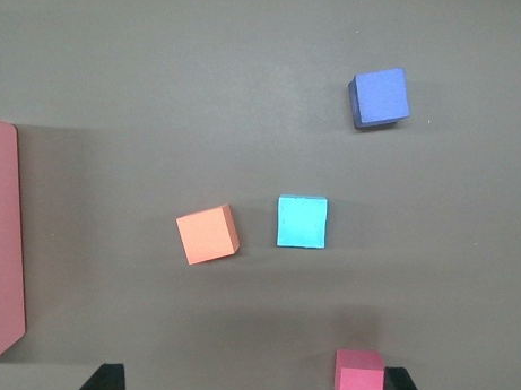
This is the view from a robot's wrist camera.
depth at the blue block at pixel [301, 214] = 21.2 inches
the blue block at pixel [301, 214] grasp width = 2.2 inches
